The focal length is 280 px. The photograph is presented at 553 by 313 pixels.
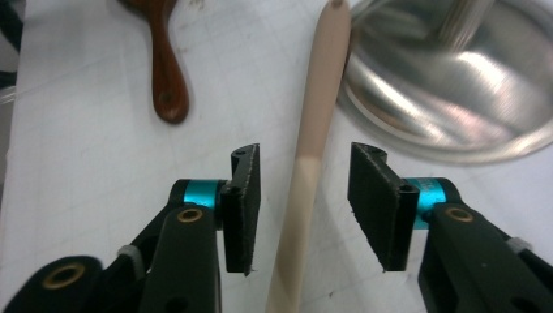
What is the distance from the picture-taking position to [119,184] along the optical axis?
0.591 feet

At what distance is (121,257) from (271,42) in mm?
184

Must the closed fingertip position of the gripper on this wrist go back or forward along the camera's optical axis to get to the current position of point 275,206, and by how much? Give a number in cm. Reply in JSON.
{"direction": "forward", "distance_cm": 4.4}

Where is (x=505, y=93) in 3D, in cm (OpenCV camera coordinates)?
(12.7, -3.4, 15.6)

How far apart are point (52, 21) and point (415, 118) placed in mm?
333

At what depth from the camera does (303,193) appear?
0.136 metres

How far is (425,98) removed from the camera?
0.164m

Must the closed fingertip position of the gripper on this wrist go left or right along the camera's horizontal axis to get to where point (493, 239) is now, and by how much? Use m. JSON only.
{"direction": "right", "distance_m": 0.035}

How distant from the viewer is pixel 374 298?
0.428 feet

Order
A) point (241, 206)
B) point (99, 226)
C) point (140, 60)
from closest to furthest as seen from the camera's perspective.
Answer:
point (241, 206), point (99, 226), point (140, 60)

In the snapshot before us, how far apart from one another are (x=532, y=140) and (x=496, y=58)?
2.11 inches

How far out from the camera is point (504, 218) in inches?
5.32

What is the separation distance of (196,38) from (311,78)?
0.111m

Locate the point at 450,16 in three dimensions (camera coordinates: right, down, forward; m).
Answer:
(0.094, -0.075, 0.152)

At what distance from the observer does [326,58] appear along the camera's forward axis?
0.176 m

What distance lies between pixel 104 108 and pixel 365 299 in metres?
0.213

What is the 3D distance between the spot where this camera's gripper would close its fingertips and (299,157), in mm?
39

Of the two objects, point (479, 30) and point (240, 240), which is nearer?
point (240, 240)

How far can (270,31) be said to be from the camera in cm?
21.5

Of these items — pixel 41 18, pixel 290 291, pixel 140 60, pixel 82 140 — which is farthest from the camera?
pixel 41 18

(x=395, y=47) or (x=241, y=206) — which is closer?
(x=241, y=206)

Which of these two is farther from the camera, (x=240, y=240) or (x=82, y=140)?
(x=82, y=140)

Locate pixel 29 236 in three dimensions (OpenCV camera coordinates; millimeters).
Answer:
(-154, 51, 176)

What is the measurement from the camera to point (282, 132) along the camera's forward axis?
0.578ft

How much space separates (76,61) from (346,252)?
0.262 m

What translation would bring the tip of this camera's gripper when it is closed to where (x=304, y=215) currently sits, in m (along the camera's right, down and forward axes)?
(0.004, 0.021, 0.019)

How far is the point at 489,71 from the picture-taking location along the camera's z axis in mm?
162
